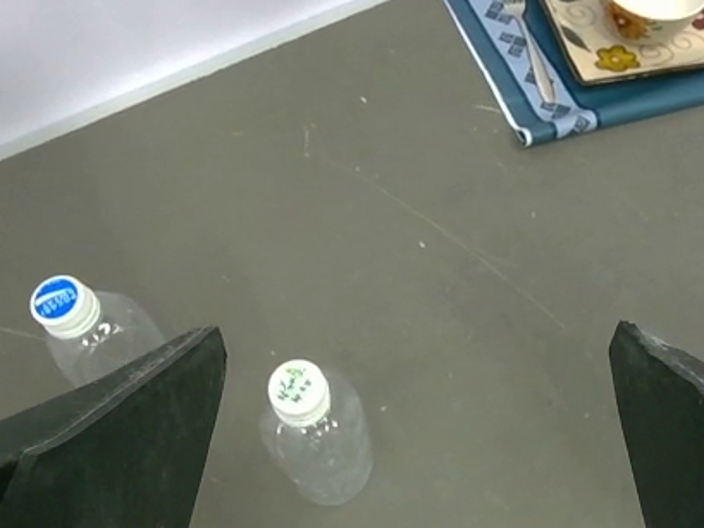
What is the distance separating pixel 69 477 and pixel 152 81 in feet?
2.36

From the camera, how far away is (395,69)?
73.8 centimetres

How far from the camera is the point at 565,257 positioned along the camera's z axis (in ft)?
2.02

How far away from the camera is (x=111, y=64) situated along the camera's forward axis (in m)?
0.72

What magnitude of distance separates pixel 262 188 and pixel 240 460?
0.26m

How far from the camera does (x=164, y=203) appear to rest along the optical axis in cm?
67.0

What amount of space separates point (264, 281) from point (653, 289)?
0.36 metres

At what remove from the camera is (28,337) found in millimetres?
611

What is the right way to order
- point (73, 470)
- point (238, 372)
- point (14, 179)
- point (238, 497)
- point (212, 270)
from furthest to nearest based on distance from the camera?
point (14, 179) > point (212, 270) > point (238, 372) > point (238, 497) > point (73, 470)

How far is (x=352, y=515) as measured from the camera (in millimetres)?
524

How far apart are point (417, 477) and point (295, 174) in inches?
12.43

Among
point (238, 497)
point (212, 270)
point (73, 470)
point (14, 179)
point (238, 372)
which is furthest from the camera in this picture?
point (14, 179)

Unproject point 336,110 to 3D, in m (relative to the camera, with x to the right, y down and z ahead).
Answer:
(-0.016, -0.162, 0.714)

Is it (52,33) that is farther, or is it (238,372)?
(52,33)

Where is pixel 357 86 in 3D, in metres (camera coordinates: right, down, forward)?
(0.006, -0.192, 0.728)

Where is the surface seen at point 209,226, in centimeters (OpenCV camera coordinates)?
(-13.5, -3.6, 65.5)

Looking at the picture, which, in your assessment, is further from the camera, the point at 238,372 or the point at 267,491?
the point at 238,372

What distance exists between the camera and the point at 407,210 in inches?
25.62

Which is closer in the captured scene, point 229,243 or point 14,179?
point 229,243

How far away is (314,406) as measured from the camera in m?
0.35

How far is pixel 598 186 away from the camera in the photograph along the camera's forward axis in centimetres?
65.1

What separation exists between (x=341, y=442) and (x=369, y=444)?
103 millimetres

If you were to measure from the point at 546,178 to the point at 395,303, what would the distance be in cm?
20.5
